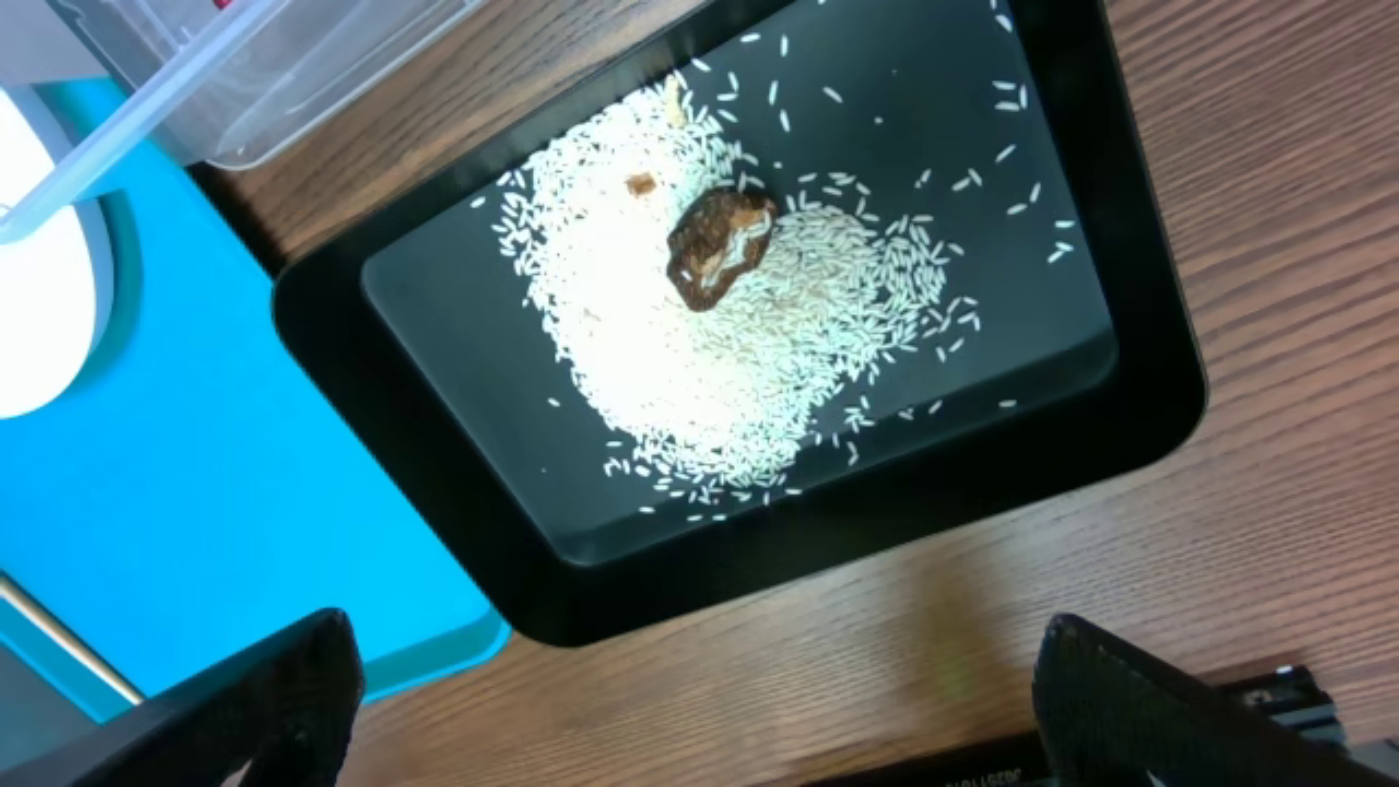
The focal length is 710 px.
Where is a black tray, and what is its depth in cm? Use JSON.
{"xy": [416, 339], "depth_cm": 28.6}
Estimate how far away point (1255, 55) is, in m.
0.208
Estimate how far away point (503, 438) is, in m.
0.302
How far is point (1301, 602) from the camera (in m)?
0.292
